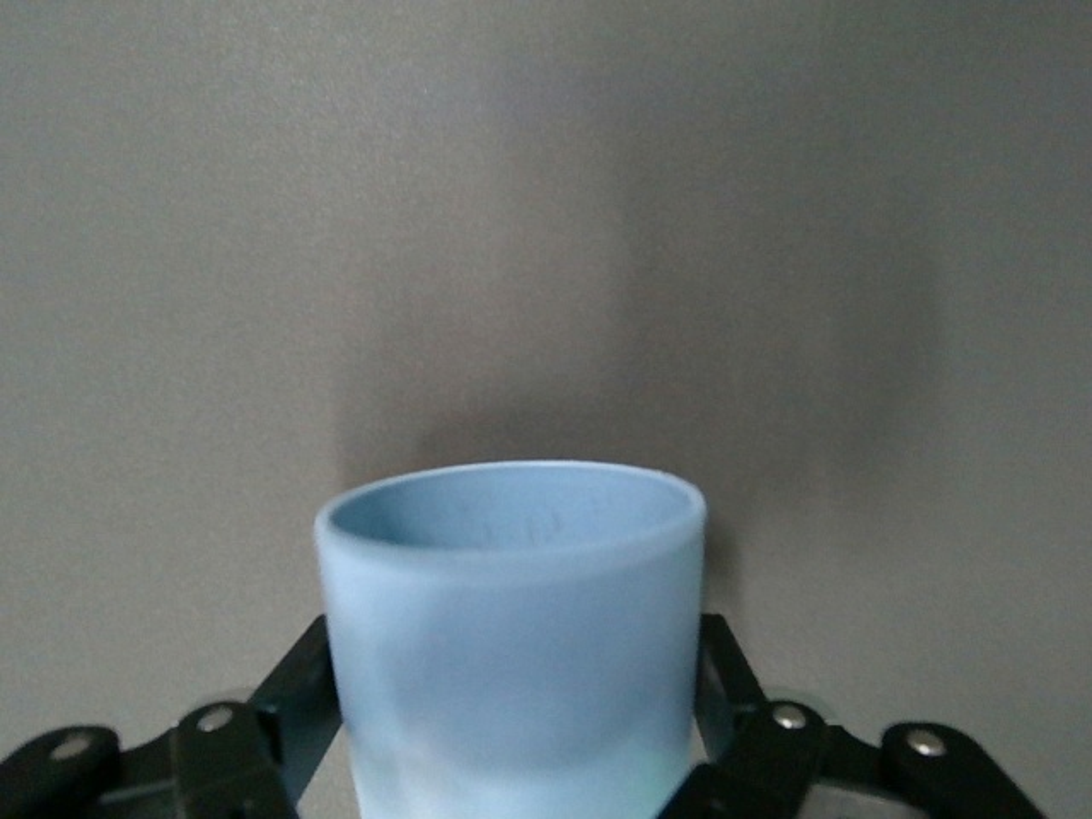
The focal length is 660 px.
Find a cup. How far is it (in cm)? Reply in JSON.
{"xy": [514, 604], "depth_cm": 10.3}
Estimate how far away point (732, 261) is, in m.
0.176
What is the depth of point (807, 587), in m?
0.177
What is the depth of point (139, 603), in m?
0.179
